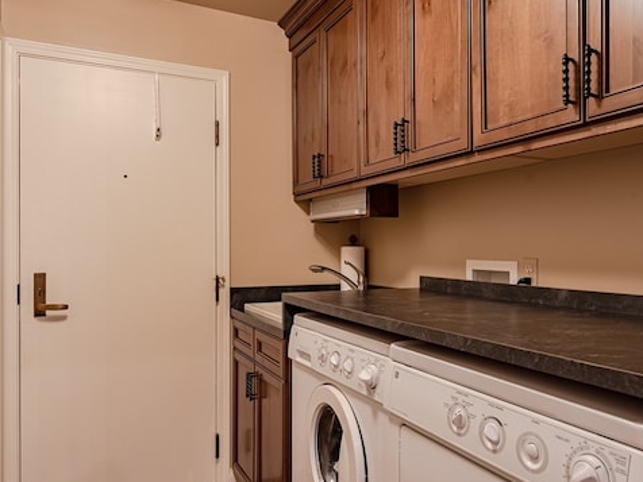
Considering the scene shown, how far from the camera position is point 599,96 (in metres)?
1.14

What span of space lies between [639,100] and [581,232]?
25.0 inches

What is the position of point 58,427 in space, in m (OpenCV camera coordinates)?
(-1.17, 0.83, 2.39)

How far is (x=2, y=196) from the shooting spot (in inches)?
90.1

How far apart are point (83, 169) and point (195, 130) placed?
1.78 ft

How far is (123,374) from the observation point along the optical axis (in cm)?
251

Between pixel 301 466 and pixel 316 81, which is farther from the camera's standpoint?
pixel 316 81

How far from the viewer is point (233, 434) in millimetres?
2658

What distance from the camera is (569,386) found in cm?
88

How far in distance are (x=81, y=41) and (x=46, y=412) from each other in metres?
1.67

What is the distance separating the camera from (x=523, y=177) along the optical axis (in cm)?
183

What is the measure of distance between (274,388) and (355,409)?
63cm

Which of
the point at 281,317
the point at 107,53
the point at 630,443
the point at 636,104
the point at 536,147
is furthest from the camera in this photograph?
the point at 107,53

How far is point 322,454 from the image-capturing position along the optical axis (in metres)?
1.73

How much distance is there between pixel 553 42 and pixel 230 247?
73.2 inches

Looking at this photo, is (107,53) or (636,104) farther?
(107,53)

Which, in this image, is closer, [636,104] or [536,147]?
[636,104]

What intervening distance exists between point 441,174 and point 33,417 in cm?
203

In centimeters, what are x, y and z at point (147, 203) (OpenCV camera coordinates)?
(-82, -18, 255)

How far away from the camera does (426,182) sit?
7.38 ft

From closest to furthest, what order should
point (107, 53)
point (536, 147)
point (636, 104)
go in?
point (636, 104), point (536, 147), point (107, 53)

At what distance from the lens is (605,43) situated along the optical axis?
1.12 metres

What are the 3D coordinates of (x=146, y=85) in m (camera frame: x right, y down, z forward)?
(-0.83, -0.74, 2.56)
